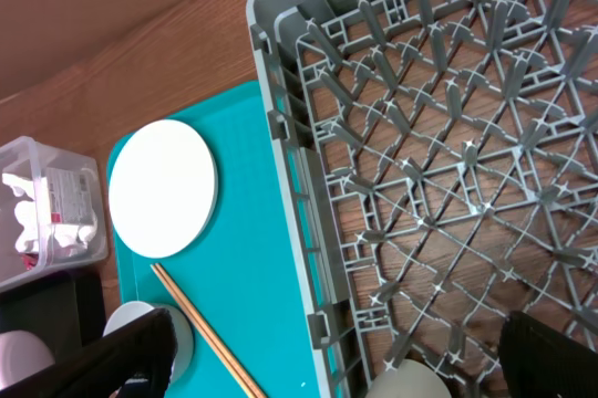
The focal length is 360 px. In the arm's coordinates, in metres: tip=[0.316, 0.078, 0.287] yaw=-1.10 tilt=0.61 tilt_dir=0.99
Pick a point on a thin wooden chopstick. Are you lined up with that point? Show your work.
Thin wooden chopstick: at (217, 343)
Going straight down, the gripper lands at: (429, 257)
Error right in the picture ≈ -0.255 m
Error up in the picture ≈ -0.114 m
Picture right, in the arm's axes = (cos(yaw), sin(yaw)) = (cos(-1.10), sin(-1.10)) = (0.454, -0.891)
Picture up, in the arm's axes = (-sin(yaw), cos(yaw)) = (0.891, 0.454)
Move = error right × picture right + error up × picture up = -0.255 × (0.454, -0.891) + (-0.114) × (0.891, 0.454) = (-0.217, 0.175) m
New position = tip + move = (0.316, 0.078) + (-0.217, 0.175) = (0.099, 0.253) m
Distance to move = √((-0.217)² + 0.175²) = 0.279 m
Lined up (within 0.02 m)? 0.279 ≥ 0.02, so no
